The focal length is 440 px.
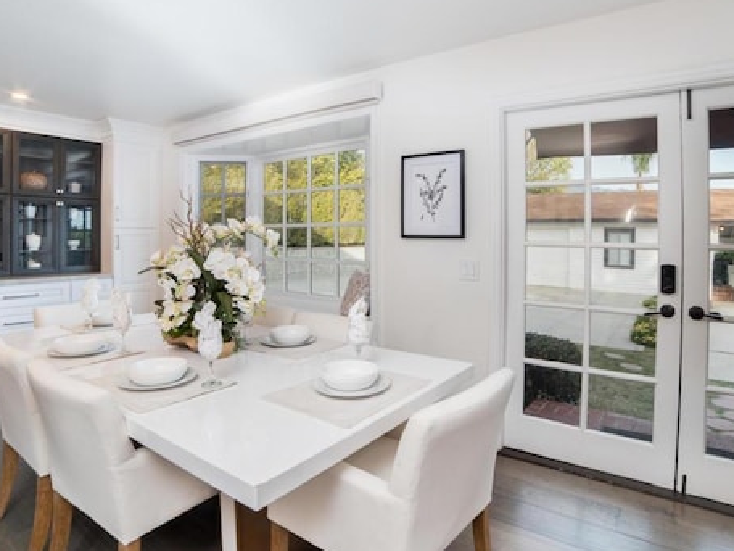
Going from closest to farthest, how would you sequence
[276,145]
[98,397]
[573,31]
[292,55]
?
[98,397] < [573,31] < [292,55] < [276,145]

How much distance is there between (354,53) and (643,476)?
9.21 feet

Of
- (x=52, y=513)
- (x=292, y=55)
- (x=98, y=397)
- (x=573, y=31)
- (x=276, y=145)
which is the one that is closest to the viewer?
(x=98, y=397)

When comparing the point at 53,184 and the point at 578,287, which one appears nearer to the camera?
the point at 578,287

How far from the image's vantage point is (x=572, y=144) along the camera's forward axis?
2284 mm

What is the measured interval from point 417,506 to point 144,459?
84 cm

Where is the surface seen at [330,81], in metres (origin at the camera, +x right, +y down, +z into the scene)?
(-0.24, -1.37, 3.09)

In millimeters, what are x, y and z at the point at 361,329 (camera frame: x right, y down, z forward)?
(-17, 219, 1795)

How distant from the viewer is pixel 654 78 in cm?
197

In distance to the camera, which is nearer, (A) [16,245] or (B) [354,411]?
(B) [354,411]

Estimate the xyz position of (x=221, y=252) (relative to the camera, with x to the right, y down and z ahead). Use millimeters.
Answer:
(-586, -96, 1828)

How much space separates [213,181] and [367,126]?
204 centimetres

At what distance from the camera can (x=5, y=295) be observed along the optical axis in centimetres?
378

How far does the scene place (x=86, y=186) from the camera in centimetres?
443

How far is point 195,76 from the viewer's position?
308cm

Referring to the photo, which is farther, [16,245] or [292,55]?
[16,245]

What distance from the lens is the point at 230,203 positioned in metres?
4.47

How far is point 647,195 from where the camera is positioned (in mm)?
2089

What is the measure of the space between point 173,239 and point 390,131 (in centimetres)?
274

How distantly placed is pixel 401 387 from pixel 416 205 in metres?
1.45

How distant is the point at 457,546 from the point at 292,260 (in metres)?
2.87

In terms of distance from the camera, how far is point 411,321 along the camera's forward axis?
279 centimetres

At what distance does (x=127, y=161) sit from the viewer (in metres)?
4.30
